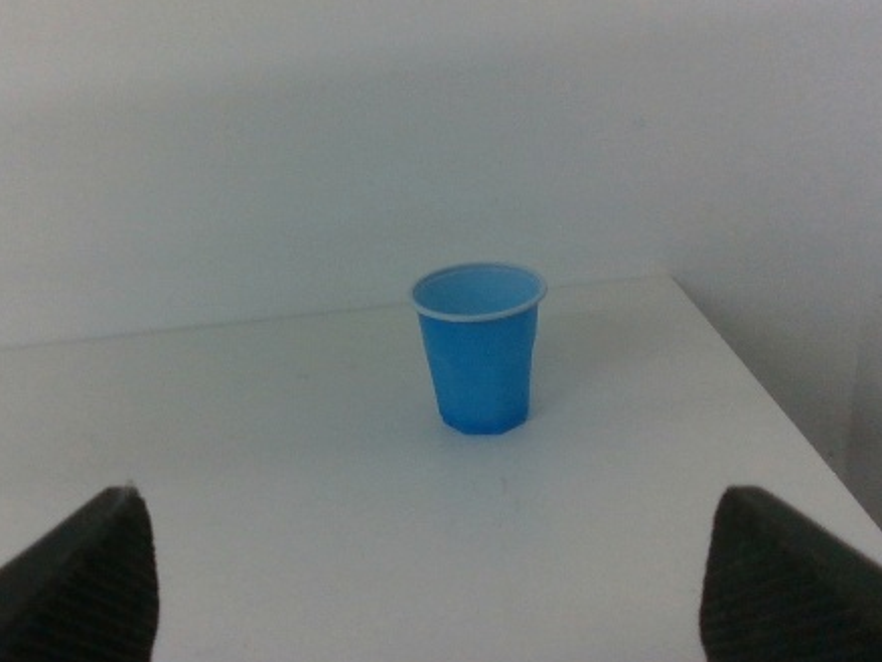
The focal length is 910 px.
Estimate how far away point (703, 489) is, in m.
0.422
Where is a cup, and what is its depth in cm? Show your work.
Location: (470, 353)
Edges: (478, 264), (478, 433)
Size in the image = 433 − 264 = 169 px
Real size ≈ 9.2 cm
Depth = focal length × real size ÷ size in the image = 910 × 9.2 ÷ 169 = 49.5 cm
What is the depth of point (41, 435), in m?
0.545
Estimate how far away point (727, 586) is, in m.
0.112
